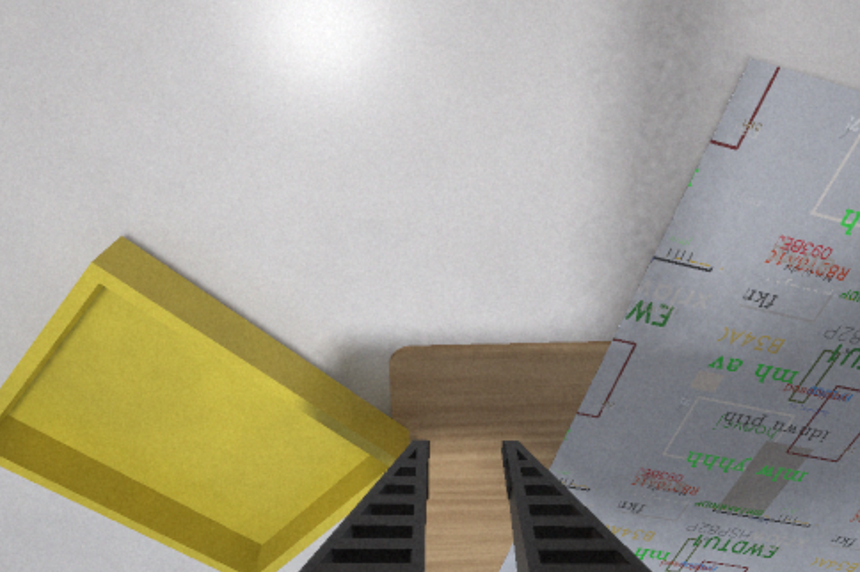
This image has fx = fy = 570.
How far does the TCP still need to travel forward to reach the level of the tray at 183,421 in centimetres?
4.4 cm.
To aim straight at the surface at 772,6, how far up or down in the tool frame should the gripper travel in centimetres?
11.7 cm up.
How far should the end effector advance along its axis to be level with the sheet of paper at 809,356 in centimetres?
5.2 cm.
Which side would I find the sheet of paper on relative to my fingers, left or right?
Right.
